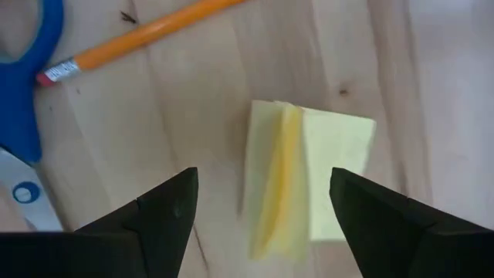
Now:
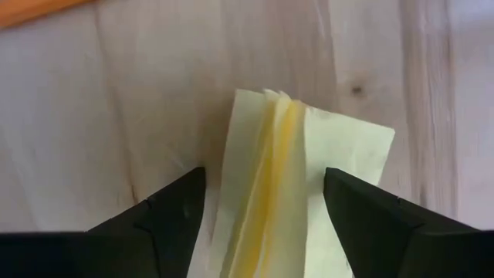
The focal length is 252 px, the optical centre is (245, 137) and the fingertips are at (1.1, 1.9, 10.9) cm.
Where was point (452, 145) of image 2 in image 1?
[422, 129]
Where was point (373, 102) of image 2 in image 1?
[356, 99]
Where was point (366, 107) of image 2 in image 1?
[351, 104]
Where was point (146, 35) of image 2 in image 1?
[183, 62]
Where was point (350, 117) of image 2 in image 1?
[339, 114]
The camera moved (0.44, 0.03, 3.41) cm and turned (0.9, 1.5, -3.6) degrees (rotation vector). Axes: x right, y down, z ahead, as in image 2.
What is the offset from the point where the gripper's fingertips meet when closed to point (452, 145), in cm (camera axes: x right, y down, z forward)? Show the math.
Match in image 1: (422, 129)
Lens distortion: small
Corrected for the turn = (422, 129) rotated by (-0.9, -1.5, 3.6) degrees = (412, 144)
Shift in x = 412 − 452 = -40 px
Pixels from centre = 412 − 245 = 167 px
Depth = (focal length × move right − pixels from centre × move ahead) ÷ shift = (252 × 0.44 − 167 × 3.41) ÷ (-40) = (110.88 − 569.47) ÷ (-40) = -458.59 ÷ (-40) = 11.5 cm
Right of the camera = (x − centre x) × depth ÷ focal length = (452 − 245) × 11.5 ÷ 252 = 9.4 cm
Down from the camera = (y − centre y) × depth ÷ focal length = (145 − 137) × 11.5 ÷ 252 = 0.4 cm
Offset = (right, down, depth) − fingertips = (9.4, 0.4, 11.5) − (1.1, 1.9, 10.9) = (8.3, -1.5, 0.6) cm
Would closing now pinch that exact spot? no
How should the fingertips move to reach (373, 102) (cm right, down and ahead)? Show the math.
Match in image 1: (356, 99)
Lens distortion: small
Corrected for the turn = (356, 99) rotated by (-0.9, -1.5, 3.6) degrees = (350, 110)
Shift in x = 350 − 373 = -23 px
Pixels from centre = 350 − 245 = 105 px
Depth = (focal length × move right − pixels from centre × move ahead) ÷ shift = (252 × 0.44 − 105 × 3.41) ÷ (-23) = (110.88 − 358.05) ÷ (-23) = -247.17 ÷ (-23) = 10.7 cm
Right of the camera = (x − centre x) × depth ÷ focal length = (373 − 245) × 10.7 ÷ 252 = 5.4 cm
Down from the camera = (y − centre y) × depth ÷ focal length = (102 − 137) × 10.7 ÷ 252 = -1.5 cm
Offset = (right, down, depth) − fingertips = (5.4, -1.5, 10.7) − (1.1, 1.9, 10.9) = (4.3, -3.4, -0.2) cm
Would closing now pinch that exact spot? no
